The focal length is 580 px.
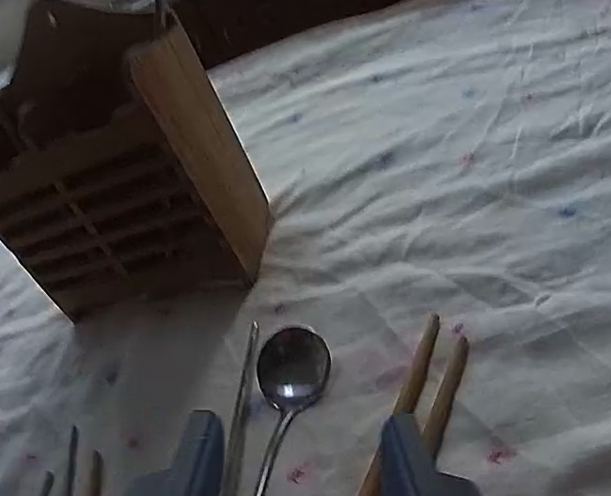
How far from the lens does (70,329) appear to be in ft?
1.167

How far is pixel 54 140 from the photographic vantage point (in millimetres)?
278

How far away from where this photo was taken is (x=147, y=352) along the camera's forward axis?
0.306 m

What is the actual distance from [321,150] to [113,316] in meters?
0.178

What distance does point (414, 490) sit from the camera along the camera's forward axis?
0.291 feet

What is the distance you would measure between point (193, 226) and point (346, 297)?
0.289ft

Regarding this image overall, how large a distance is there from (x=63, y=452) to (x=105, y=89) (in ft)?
0.663

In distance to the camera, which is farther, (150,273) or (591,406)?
(150,273)

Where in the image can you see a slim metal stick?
(234, 480)

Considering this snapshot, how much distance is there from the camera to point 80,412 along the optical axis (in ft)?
0.943

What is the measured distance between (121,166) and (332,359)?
139mm

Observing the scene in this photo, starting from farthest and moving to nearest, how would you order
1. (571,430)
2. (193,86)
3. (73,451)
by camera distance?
1. (193,86)
2. (73,451)
3. (571,430)

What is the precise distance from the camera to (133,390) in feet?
0.934

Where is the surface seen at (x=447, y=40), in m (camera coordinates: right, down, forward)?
(0.120, -0.176, 0.459)

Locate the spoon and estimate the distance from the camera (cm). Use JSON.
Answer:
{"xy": [295, 372], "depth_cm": 23.9}

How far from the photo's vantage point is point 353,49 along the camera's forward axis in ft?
1.673

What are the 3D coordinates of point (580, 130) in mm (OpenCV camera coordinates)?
(156, -69, 300)

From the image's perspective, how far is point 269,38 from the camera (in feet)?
4.187

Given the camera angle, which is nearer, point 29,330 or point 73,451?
point 73,451

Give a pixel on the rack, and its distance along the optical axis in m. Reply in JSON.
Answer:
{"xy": [135, 189], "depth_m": 0.288}
